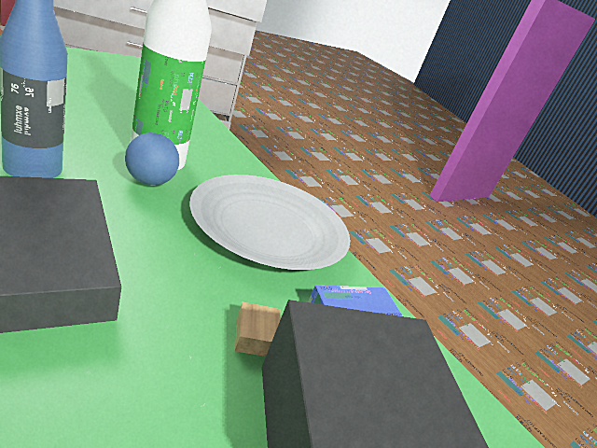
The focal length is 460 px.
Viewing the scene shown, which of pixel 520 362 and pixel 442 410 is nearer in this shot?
pixel 442 410

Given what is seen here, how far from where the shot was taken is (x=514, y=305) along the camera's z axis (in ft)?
6.209

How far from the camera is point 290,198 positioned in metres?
0.632

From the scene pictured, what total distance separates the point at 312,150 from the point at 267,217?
2.117 m

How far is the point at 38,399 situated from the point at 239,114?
102.82 inches

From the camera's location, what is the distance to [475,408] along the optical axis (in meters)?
0.423

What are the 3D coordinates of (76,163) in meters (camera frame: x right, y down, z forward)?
(-0.274, -0.074, 0.562)

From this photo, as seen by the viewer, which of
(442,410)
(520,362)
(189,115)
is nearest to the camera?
(442,410)

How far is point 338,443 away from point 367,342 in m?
0.090

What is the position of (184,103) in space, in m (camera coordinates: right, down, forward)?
(-0.143, -0.151, 0.570)

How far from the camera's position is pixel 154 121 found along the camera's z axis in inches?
22.52

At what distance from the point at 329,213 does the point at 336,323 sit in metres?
0.291

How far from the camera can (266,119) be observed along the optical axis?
285.5 centimetres

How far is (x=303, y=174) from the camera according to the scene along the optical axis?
234.5 cm

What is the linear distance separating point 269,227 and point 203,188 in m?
0.095

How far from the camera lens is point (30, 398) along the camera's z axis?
12.03 inches

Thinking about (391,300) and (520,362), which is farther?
(520,362)

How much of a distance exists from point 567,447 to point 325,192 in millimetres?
1379

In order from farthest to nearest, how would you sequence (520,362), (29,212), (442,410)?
(520,362) → (29,212) → (442,410)

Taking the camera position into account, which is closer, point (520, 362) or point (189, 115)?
point (189, 115)

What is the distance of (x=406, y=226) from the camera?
86.75 inches

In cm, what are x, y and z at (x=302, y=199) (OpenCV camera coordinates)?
(0.6, -3.4, 63.3)

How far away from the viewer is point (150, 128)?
577mm
